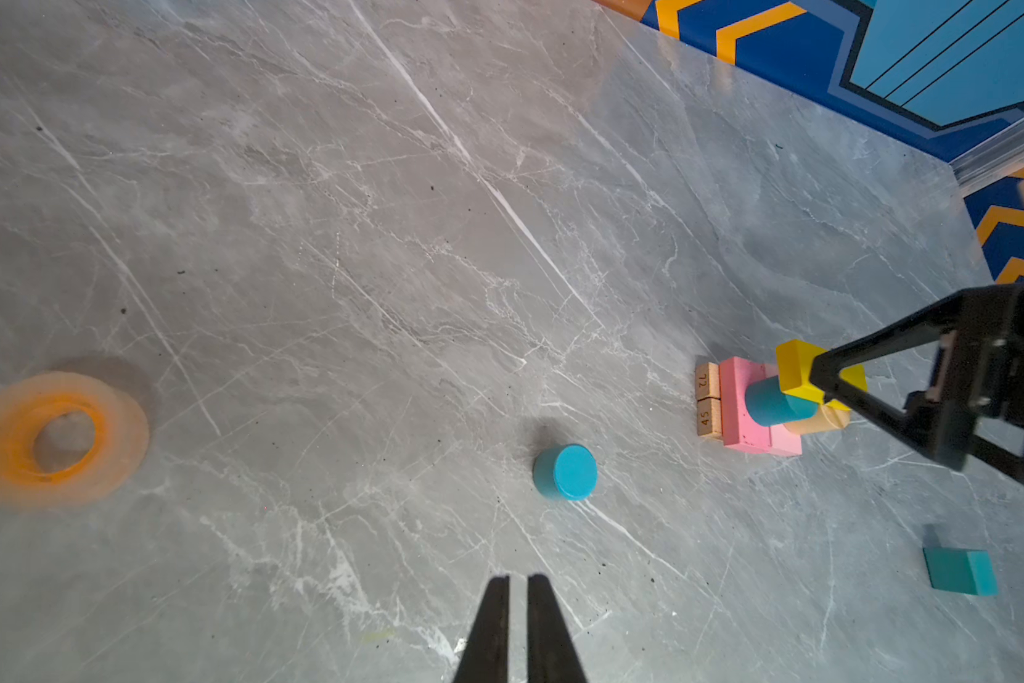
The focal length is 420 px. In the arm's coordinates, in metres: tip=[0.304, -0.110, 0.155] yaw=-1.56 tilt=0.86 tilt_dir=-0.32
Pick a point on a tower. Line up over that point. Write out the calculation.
Tower: at (757, 411)
Going straight down, the gripper lands at: (419, 555)
Gap right in the image: about 0.213 m
Gap up in the image: about 0.081 m
Image right, in the arm's axes = (cos(yaw), sin(yaw)) = (cos(-1.56), sin(-1.56)) = (0.011, -1.000)
Image up, in the arm's axes = (-sin(yaw), cos(yaw)) = (1.000, 0.011)
Move = gap right * image right + gap up * image up = 0.213 * (0.011, -1.000) + 0.081 * (1.000, 0.011) = (0.083, -0.212) m
Goal = tip + move = (0.304, -0.110) + (0.083, -0.212) = (0.387, -0.322) m
Length of the move = sqrt(0.083^2 + (-0.212)^2) = 0.228 m
Already lined up (within 0.02 m)? 0.228 >= 0.02, so no
